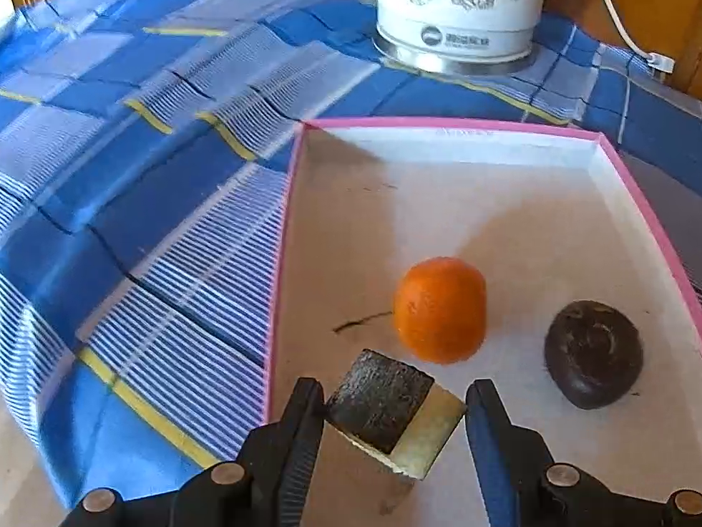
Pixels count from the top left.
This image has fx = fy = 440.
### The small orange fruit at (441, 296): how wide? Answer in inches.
About 1.4 inches.

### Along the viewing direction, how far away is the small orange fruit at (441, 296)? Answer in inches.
About 6.2 inches.

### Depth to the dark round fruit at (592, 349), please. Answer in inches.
About 6.4 inches.

